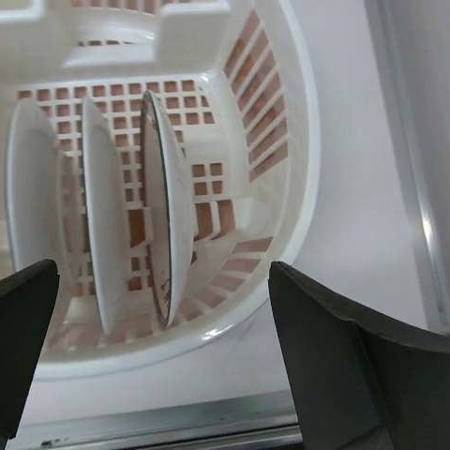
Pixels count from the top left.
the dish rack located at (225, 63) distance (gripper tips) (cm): 34.4
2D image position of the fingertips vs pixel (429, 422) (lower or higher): higher
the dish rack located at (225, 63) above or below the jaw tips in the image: above
